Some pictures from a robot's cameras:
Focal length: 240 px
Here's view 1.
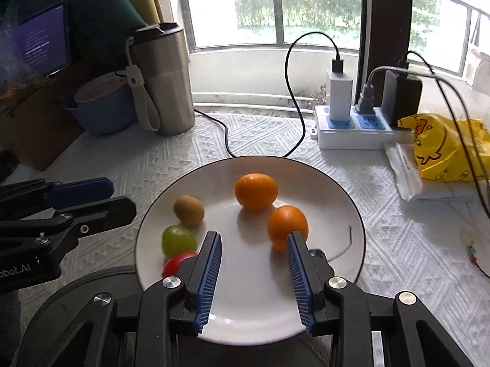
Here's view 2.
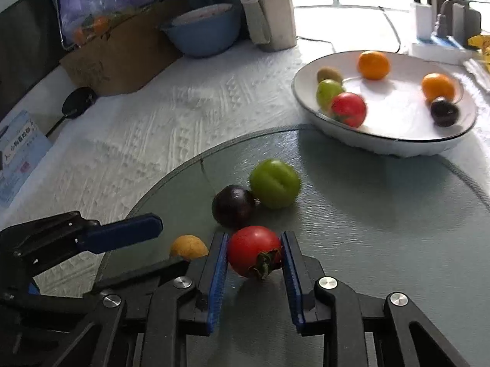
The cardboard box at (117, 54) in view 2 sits 32.3 cm from the camera.
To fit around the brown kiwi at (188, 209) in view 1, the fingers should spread 2.5 cm.
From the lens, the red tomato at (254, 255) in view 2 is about 10.6 cm away.
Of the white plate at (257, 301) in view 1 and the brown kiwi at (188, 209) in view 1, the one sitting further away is the brown kiwi.
